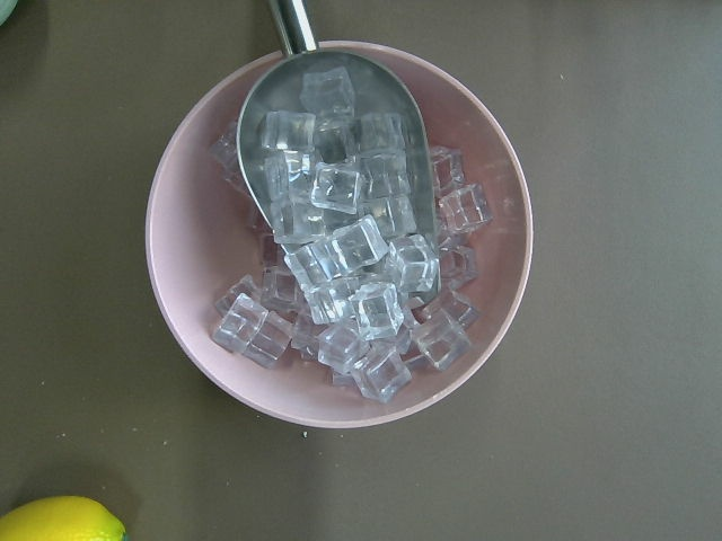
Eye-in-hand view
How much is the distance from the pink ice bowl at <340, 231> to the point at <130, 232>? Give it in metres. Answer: 0.182 m.
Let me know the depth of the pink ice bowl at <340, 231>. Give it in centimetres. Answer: 27.5 cm.
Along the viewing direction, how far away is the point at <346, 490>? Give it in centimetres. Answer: 36.0 cm.
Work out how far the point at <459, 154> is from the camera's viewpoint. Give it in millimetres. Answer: 311 mm.
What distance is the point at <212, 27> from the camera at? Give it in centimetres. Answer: 37.6 cm.
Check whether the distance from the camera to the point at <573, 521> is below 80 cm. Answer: Yes.
